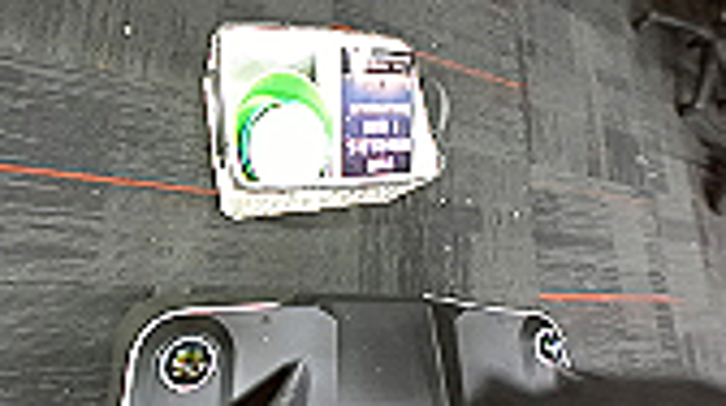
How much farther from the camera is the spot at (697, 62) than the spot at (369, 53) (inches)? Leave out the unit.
42.4
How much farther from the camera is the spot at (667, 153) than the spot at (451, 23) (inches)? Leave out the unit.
15.4
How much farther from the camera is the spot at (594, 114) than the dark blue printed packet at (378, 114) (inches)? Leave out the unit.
23.4
